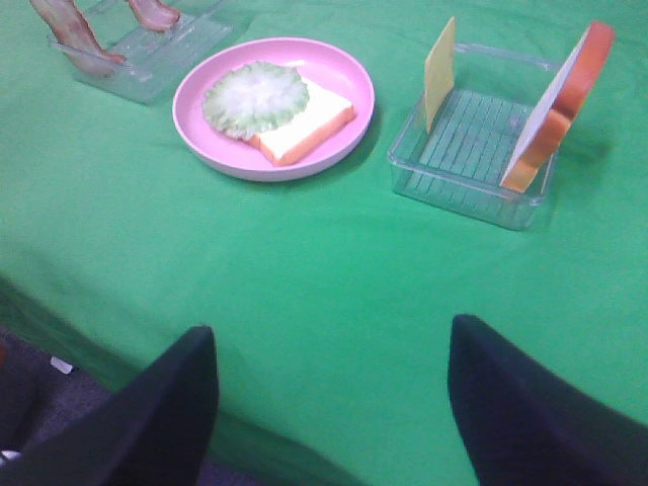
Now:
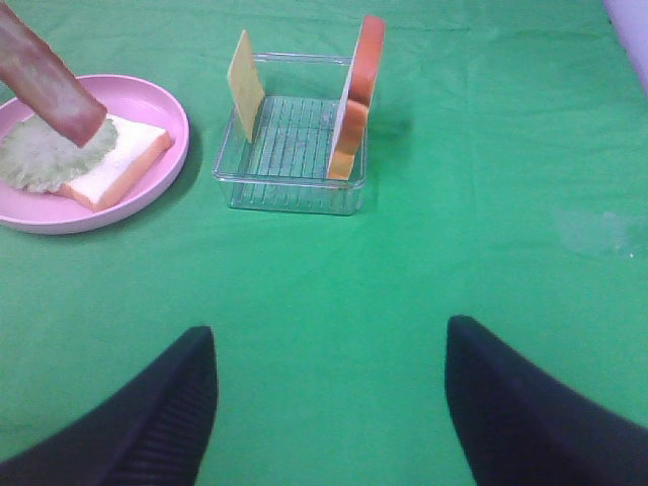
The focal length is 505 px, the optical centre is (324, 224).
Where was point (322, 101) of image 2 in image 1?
[513, 104]
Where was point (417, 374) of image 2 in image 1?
hidden
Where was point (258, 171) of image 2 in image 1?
[430, 163]
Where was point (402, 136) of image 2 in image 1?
[595, 159]
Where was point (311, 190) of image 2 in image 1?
[480, 195]
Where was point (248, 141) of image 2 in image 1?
[426, 130]
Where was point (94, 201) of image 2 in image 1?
[276, 157]
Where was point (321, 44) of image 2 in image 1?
[527, 43]
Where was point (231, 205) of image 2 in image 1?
[395, 190]
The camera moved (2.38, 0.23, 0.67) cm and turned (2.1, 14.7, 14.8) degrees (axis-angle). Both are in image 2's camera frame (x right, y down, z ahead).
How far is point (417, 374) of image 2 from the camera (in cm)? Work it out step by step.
In image 1: hidden, so can't triangulate
Depth by eye ≈ 36.6 cm
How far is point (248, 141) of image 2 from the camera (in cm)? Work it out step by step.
In image 1: (426, 130)
Lens distortion: small
Without the rotation = (426, 130) rotated by (-2.1, -14.7, -14.8) degrees = (272, 144)
Shift in x = 272 - 248 = 24 px
Pixels from centre = 272 - 324 = -52 px
Depth = (focal length × move right - pixels from centre × move ahead) / shift = (505 × 2.38 - (-52) × 0.67) / 24 = (1201.9 - (-34.84)) / 24 = 1236.74 / 24 = 51.5 cm
